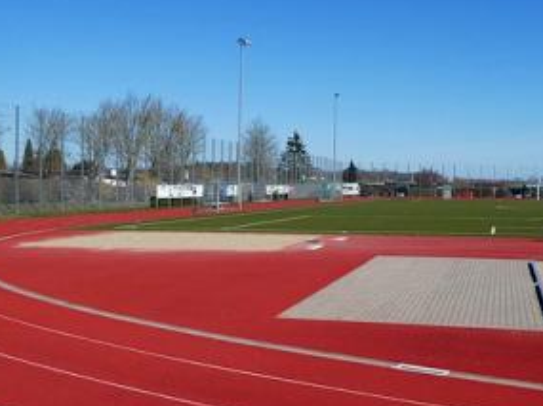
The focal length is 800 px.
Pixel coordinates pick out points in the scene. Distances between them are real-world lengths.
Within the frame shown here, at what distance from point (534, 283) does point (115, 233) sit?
19.5 meters

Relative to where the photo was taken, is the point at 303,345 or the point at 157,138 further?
the point at 157,138

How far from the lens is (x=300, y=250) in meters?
25.1

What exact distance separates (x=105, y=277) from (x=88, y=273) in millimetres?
914

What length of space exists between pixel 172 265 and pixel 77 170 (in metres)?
49.9

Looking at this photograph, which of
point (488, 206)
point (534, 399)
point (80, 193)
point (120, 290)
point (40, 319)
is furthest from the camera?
point (488, 206)

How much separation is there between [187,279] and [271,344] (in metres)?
7.15

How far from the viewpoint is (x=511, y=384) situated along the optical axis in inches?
351

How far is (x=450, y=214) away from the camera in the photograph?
51522 mm

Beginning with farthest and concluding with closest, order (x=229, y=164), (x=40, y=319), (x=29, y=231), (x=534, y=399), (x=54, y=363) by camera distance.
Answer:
1. (x=229, y=164)
2. (x=29, y=231)
3. (x=40, y=319)
4. (x=54, y=363)
5. (x=534, y=399)

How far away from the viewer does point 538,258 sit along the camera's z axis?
2285 cm

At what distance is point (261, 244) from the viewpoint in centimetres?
2702

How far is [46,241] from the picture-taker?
1136 inches

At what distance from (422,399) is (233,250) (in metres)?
16.8

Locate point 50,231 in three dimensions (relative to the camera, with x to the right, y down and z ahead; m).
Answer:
(-9.45, 1.23, 34.56)

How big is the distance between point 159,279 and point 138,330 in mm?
5912

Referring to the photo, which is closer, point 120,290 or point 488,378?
point 488,378

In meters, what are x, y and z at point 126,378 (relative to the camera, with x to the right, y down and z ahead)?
(-1.66, 2.01, 9.21)

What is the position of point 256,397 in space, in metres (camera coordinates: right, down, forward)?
(-0.16, 2.04, 8.36)

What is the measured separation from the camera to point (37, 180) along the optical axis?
4902 centimetres

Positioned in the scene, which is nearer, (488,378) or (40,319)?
(488,378)

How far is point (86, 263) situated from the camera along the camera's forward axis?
69.4 feet

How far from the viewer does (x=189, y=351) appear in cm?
1060
